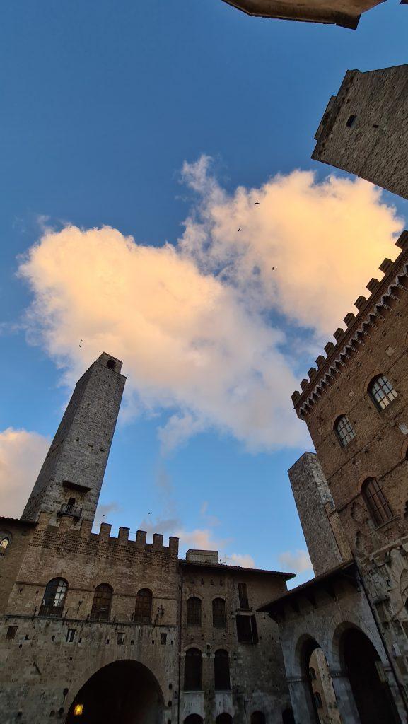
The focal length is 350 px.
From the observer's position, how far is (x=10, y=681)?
1388cm

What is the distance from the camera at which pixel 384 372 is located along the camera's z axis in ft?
42.7

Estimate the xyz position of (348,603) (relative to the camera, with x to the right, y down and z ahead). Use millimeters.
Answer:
(5241, 8774, 12742)

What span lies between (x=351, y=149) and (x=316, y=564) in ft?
79.3

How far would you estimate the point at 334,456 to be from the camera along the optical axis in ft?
49.0

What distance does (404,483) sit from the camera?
1134 cm

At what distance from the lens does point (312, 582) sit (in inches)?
539

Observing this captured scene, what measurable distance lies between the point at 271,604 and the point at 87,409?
16.7 metres

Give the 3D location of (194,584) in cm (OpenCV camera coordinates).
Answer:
(-58, 1298, 2047)

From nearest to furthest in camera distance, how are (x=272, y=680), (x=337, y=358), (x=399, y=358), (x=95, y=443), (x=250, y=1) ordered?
(x=250, y=1), (x=399, y=358), (x=337, y=358), (x=272, y=680), (x=95, y=443)

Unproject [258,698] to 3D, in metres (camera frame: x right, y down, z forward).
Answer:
(2.78, 17.23, 17.94)

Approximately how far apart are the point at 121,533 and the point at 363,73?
24.8m

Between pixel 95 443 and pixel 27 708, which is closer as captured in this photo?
pixel 27 708

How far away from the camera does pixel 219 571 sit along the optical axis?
70.1 ft

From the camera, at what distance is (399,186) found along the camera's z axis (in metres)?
13.0

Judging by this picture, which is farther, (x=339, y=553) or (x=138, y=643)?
(x=339, y=553)

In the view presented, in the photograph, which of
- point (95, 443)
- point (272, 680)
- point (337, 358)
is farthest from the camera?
point (95, 443)

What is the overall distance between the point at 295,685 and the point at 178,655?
6052mm

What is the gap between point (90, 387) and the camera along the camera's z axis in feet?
87.9

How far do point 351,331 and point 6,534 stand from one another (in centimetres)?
1868

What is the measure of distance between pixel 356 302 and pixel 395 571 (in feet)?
32.0

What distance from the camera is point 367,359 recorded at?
46.1 feet

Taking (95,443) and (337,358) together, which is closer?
(337,358)
